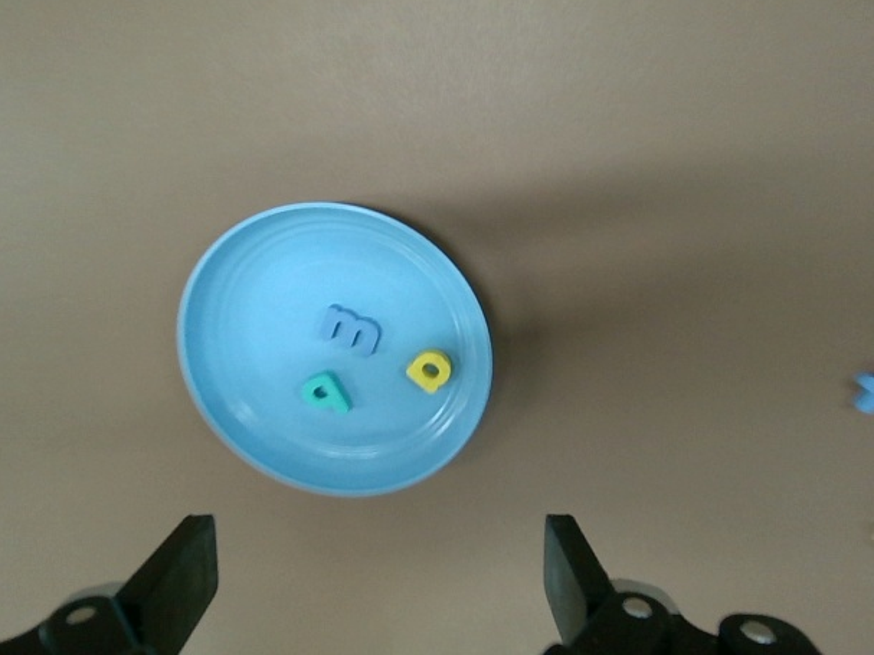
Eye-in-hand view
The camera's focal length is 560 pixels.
1. Aligning with the blue plate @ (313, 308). Lateral correction? Vertical correction? A rough figure will do.
57 millimeters left and 50 millimeters up in the end effector's frame.
2. Along the approach vector, what's the offset from the TCP to the blue plate? A rough figure will do.
About 197 millimeters along the axis.
